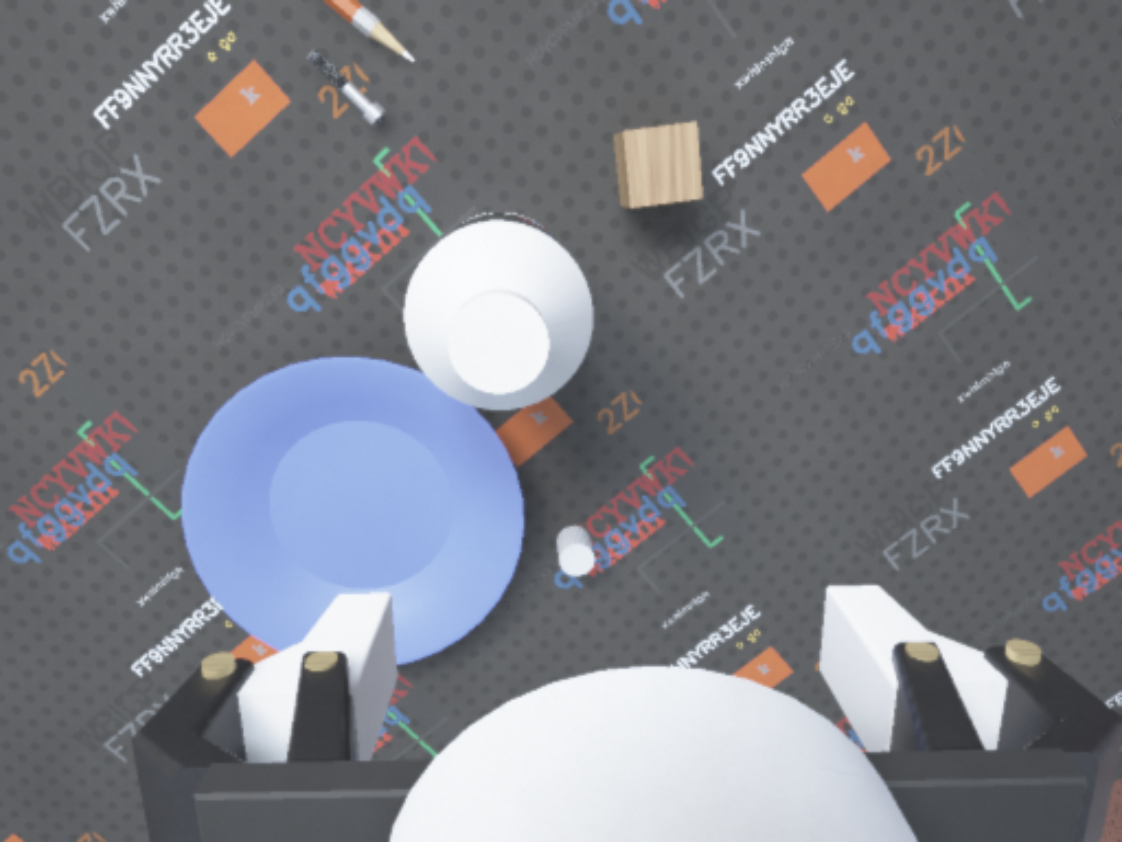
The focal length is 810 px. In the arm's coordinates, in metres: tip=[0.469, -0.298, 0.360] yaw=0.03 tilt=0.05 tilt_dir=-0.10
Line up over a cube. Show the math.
Cube: at (658, 165)
Where the gripper would land: (543, 349)
Gap right in the picture ~ 0.050 m
Gap up in the picture ~ 0.085 m
Picture right, in the arm's axes = (cos(yaw), sin(yaw)) = (cos(0.03), sin(0.03)) = (1.000, 0.030)
Picture up, in the arm's axes = (-sin(yaw), cos(yaw)) = (-0.030, 1.000)
Move = gap right * picture right + gap up * picture up = 0.050 * (1.000, 0.030) + 0.085 * (-0.030, 1.000) = (0.047, 0.087) m
New position = tip + move = (0.469, -0.298) + (0.047, 0.087) = (0.516, -0.211) m
Distance to move = sqrt(0.047**2 + 0.087**2) = 0.099 m
Lined up before moving (within 0.02 m)? 0.099 >= 0.02, so no
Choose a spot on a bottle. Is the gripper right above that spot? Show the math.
Bottle: at (498, 321)
Where the gripper would land: (543, 349)
Gap right in the picture ~ -0.020 m
Gap up in the picture ~ 0.040 m
Picture right, in the arm's axes = (cos(yaw), sin(yaw)) = (cos(0.03), sin(0.03)) = (1.000, 0.030)
Picture up, in the arm's axes = (-sin(yaw), cos(yaw)) = (-0.030, 1.000)
Move = gap right * picture right + gap up * picture up = -0.020 * (1.000, 0.030) + 0.040 * (-0.030, 1.000) = (-0.021, 0.039) m
New position = tip + move = (0.469, -0.298) + (-0.021, 0.039) = (0.448, -0.259) m
Distance to move = sqrt((-0.021)**2 + 0.039**2) = 0.044 m
Lined up (within 0.02 m)? 0.044 >= 0.02, so no
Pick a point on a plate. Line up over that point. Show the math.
Plate: at (351, 503)
Where the gripper would land: (543, 349)
Gap right in the picture ~ -0.099 m
Gap up in the picture ~ -0.076 m
Picture right, in the arm's axes = (cos(yaw), sin(yaw)) = (cos(0.03), sin(0.03)) = (1.000, 0.030)
Picture up, in the arm's axes = (-sin(yaw), cos(yaw)) = (-0.030, 1.000)
Move = gap right * picture right + gap up * picture up = -0.099 * (1.000, 0.030) + (-0.076) * (-0.030, 1.000) = (-0.097, -0.079) m
New position = tip + move = (0.469, -0.298) + (-0.097, -0.079) = (0.372, -0.377) m
Distance to move = sqrt((-0.097)**2 + (-0.079)**2) = 0.125 m
Lined up before moving (within 0.02 m)? 0.125 >= 0.02, so no
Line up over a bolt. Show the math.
Bolt: at (331, 73)
Where the gripper would land: (543, 349)
Gap right in the picture ~ -0.090 m
Gap up in the picture ~ 0.125 m
Picture right, in the arm's axes = (cos(yaw), sin(yaw)) = (cos(0.03), sin(0.03)) = (1.000, 0.030)
Picture up, in the arm's axes = (-sin(yaw), cos(yaw)) = (-0.030, 1.000)
Move = gap right * picture right + gap up * picture up = -0.090 * (1.000, 0.030) + 0.125 * (-0.030, 1.000) = (-0.094, 0.122) m
New position = tip + move = (0.469, -0.298) + (-0.094, 0.122) = (0.375, -0.176) m
Distance to move = sqrt((-0.094)**2 + 0.122**2) = 0.154 m
Lined up before moving (within 0.02 m)? 0.154 >= 0.02, so no
